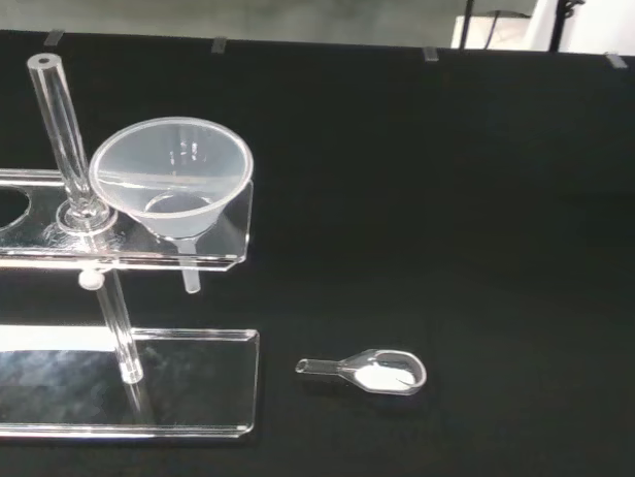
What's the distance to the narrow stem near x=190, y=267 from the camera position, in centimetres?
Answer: about 37.0cm
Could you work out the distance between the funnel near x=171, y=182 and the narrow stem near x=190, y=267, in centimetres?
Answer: about 6.2cm
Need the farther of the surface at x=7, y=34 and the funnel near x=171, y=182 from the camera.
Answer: the surface at x=7, y=34
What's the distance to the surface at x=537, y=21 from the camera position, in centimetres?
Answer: about 126.8cm
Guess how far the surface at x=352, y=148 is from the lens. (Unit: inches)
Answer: about 30.1in
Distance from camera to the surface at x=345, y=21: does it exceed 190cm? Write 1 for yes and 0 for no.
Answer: 0
